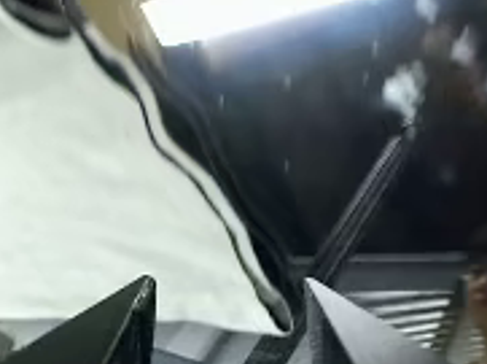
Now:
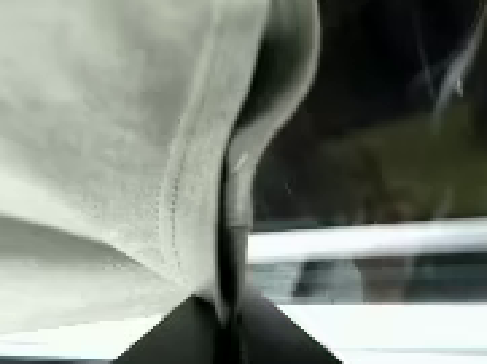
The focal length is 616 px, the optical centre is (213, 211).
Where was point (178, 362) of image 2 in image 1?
on the gripper
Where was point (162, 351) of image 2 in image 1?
on the gripper
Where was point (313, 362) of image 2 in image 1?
on the gripper
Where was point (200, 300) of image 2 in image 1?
on the gripper
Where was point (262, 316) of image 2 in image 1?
on the gripper
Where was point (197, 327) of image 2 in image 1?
on the gripper
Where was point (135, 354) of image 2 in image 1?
on the gripper
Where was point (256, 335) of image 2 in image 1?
on the gripper
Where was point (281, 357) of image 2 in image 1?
on the gripper
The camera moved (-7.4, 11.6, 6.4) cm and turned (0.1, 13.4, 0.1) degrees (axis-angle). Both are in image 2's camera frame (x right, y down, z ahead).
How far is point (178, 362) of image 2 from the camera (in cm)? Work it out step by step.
In image 1: it moves with the camera, so can't triangulate
Depth by eye ≈ 11.3 cm
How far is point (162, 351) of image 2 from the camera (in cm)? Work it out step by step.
In image 1: it moves with the camera, so can't triangulate
Depth by eye ≈ 11.7 cm
